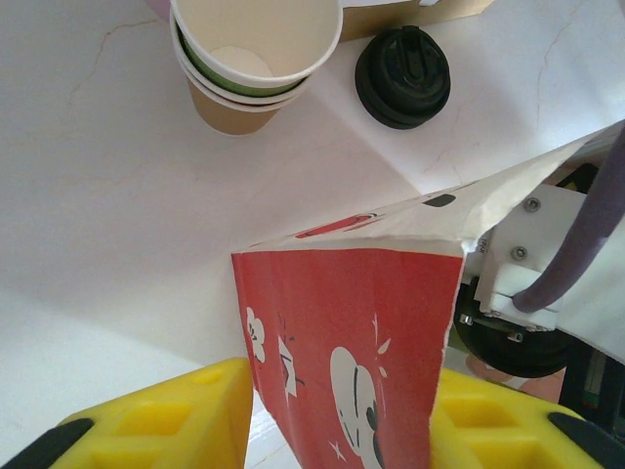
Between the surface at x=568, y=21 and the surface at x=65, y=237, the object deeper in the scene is the surface at x=568, y=21.
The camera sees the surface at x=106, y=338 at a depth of 27.5cm.
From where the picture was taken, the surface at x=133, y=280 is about 28.4cm away.
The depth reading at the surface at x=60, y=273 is 27.0cm.
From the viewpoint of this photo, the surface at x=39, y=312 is 26.4cm away.
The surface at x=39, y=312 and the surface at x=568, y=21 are 60.0cm apart.
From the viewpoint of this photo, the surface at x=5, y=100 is 26.8cm away.
